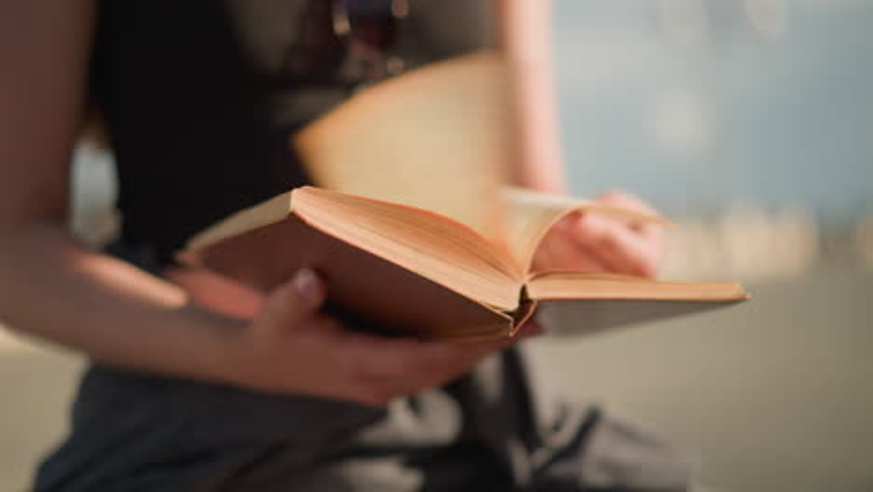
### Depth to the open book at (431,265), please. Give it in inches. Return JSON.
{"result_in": 16.5}

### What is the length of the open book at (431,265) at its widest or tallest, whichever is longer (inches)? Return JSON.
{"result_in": 11.0}

